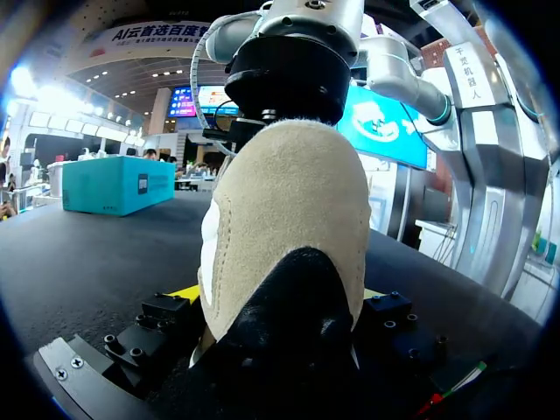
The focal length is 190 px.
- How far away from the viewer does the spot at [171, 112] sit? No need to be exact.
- 5.5 meters
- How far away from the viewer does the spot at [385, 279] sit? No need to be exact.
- 0.2 meters
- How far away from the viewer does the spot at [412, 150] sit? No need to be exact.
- 1.4 meters
